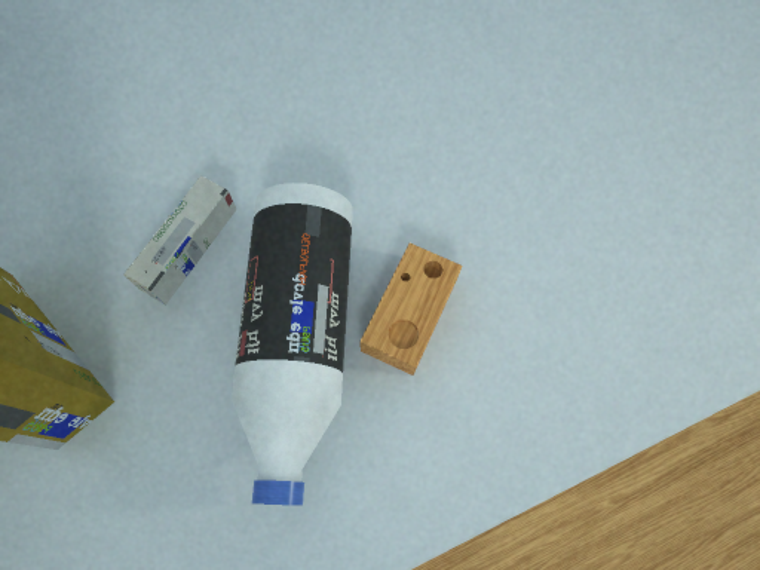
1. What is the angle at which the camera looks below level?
70 deg
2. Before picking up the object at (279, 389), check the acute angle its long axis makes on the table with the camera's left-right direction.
88 deg
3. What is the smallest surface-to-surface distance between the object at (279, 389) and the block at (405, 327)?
1 cm
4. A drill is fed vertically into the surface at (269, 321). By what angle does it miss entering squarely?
18 deg
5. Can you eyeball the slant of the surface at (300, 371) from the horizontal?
20 deg
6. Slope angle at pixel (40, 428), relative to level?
90 deg
